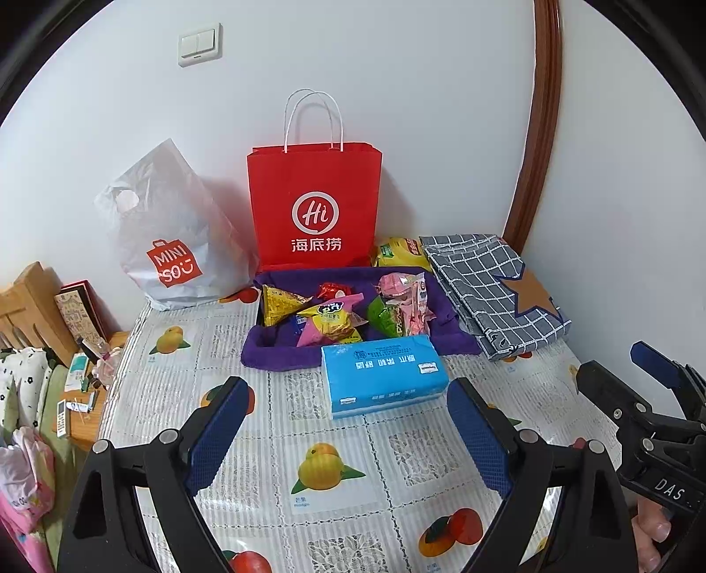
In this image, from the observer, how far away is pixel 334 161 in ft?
1.316

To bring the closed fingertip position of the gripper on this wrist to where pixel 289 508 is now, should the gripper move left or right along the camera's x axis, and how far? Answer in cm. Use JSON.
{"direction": "left", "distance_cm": 6.4}

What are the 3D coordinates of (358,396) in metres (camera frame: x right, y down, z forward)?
(0.012, 0.105, 0.302)

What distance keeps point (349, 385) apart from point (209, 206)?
374 millimetres

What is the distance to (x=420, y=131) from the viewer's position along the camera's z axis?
0.484 metres

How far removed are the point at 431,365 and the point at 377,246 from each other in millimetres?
333

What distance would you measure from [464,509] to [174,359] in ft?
1.567

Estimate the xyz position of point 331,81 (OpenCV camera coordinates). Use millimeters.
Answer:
(-32, -428, 385)

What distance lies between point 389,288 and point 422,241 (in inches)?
8.13

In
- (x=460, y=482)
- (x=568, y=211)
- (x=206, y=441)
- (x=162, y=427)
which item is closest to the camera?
(x=206, y=441)

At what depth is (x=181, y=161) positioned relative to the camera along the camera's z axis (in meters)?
0.334

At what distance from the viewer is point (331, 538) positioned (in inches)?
8.27

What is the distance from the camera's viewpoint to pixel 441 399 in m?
0.359

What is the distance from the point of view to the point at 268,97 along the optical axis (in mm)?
383

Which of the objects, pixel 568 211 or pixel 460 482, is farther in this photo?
pixel 568 211

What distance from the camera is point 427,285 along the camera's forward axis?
1.711 feet

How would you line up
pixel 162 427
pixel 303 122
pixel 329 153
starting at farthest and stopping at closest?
1. pixel 303 122
2. pixel 329 153
3. pixel 162 427

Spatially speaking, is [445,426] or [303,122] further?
[303,122]

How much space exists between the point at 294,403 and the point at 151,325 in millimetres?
338

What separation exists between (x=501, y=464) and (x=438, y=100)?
0.634 m

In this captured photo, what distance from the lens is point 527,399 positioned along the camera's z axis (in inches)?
13.71

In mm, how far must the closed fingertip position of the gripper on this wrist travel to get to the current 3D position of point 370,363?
207

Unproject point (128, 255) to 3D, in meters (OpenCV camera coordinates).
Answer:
(-0.406, -0.094, 0.374)

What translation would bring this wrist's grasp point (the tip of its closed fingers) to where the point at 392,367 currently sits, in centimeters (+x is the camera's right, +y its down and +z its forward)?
(5.5, 4.2, 19.8)

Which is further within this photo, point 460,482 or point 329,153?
point 329,153

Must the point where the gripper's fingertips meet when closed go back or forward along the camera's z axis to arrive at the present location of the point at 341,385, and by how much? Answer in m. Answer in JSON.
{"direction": "forward", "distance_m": 0.179}

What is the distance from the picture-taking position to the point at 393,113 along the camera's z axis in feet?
1.472
